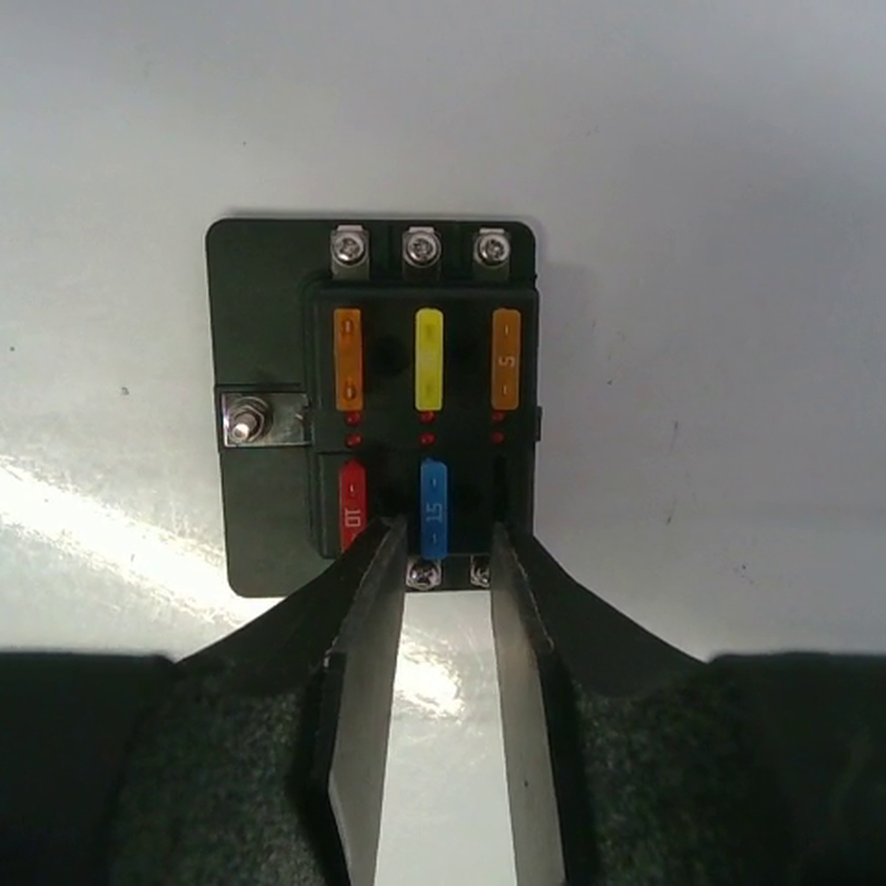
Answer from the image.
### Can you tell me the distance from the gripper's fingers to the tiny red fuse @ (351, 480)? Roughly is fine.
2 cm

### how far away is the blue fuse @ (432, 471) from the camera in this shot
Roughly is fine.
15 cm

